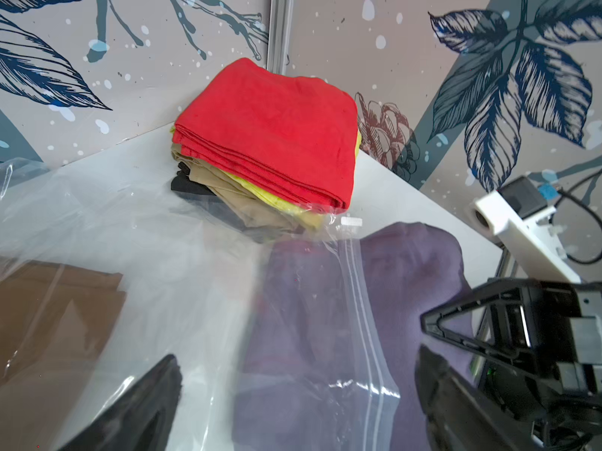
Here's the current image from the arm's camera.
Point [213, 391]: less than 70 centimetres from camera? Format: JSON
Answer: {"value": true}
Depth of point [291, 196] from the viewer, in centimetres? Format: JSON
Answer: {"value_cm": 37.6}
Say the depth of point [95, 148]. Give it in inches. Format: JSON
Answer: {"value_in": 19.8}
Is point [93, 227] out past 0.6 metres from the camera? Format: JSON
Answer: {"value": false}
